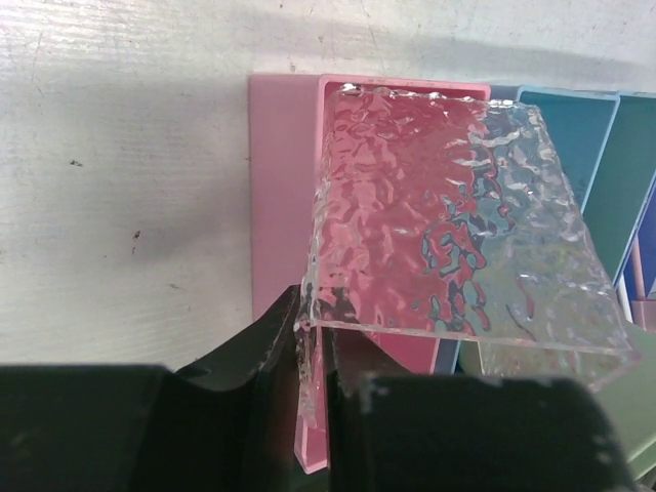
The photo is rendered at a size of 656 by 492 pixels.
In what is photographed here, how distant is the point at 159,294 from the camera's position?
0.196 m

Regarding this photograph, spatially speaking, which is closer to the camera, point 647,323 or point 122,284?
point 122,284

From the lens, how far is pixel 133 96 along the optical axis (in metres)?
0.160

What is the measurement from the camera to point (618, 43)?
0.979 ft

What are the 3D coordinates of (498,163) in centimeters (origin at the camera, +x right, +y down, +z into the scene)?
(5.6, -2.8, 13.1)

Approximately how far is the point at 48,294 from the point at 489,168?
0.183 meters

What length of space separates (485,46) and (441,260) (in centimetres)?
19.0

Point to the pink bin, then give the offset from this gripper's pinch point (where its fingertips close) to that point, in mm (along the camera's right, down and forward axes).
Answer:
[279, 206], offset (-14, -35, 16)

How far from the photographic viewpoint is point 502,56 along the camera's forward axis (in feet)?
0.810

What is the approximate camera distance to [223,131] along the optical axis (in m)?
0.182

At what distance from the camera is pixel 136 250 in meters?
0.183

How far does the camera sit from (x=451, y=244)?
11.2cm

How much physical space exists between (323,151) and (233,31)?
82 millimetres

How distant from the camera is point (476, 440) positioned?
3.0cm

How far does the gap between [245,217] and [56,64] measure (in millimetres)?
97

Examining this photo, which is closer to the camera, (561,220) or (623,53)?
(561,220)

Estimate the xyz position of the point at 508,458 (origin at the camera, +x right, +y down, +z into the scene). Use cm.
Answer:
(1.3, 1.5, 2.9)

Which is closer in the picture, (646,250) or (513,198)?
(513,198)

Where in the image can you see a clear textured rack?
(451, 216)
